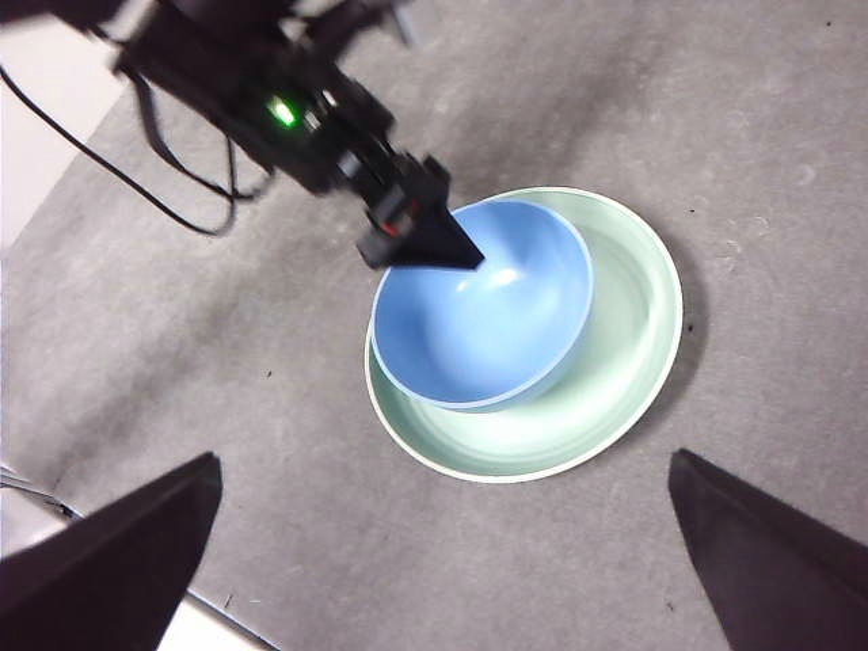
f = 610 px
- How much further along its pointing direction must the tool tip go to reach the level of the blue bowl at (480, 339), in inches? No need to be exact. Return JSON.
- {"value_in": 10}
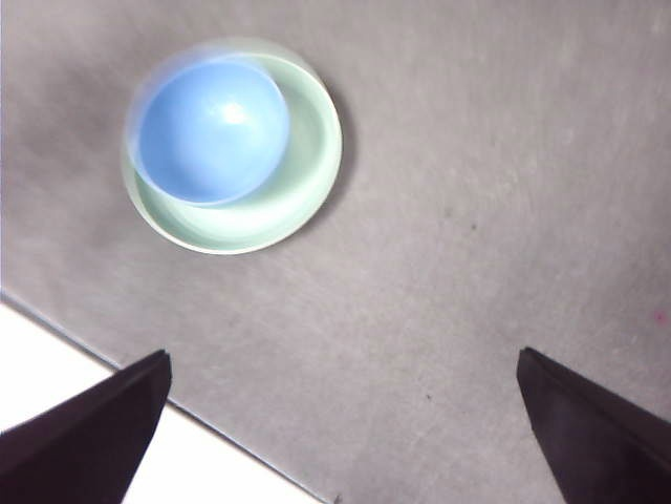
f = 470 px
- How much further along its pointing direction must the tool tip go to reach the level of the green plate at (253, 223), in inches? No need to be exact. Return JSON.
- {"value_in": 12}
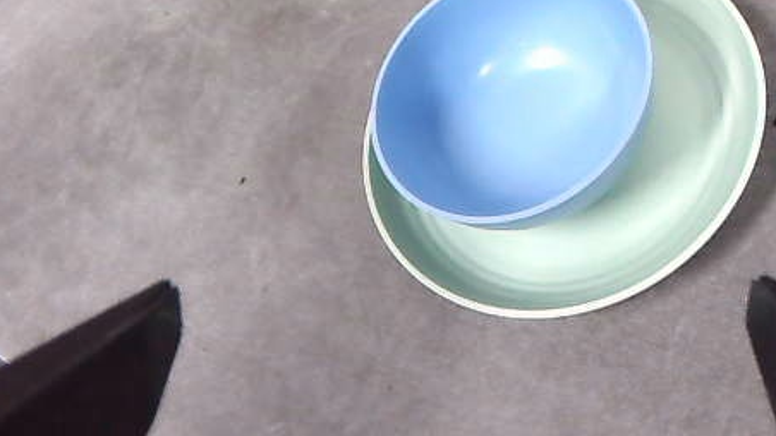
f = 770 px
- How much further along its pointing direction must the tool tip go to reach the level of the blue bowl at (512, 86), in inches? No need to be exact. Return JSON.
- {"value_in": 11}
